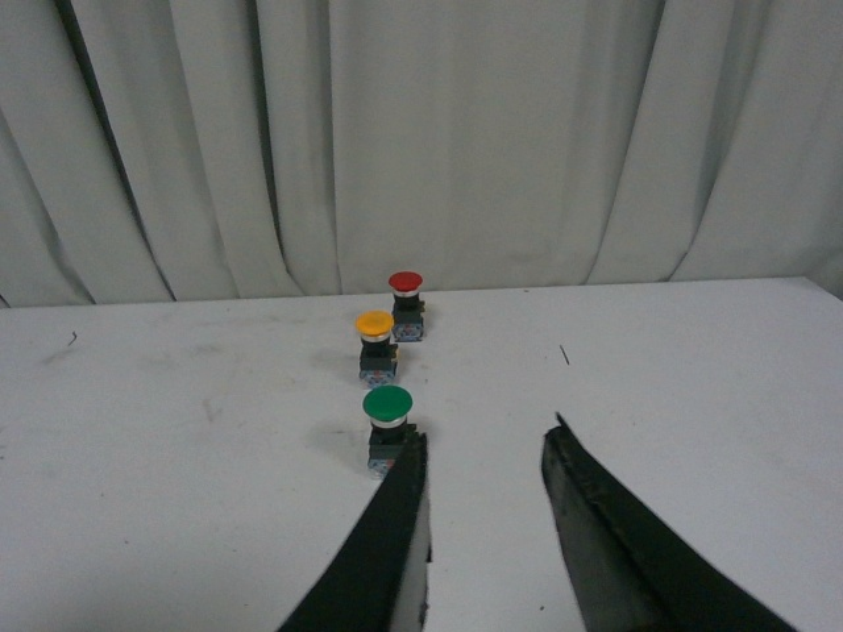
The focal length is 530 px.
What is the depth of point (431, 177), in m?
0.610
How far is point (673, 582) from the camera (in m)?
0.065
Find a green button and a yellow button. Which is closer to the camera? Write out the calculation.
Green button: at (387, 402), depth: about 40.0 cm
Yellow button: at (373, 323), depth: about 51.0 cm
Comparison: 40.0 < 51.0
Closer: green button
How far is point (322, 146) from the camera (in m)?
0.590
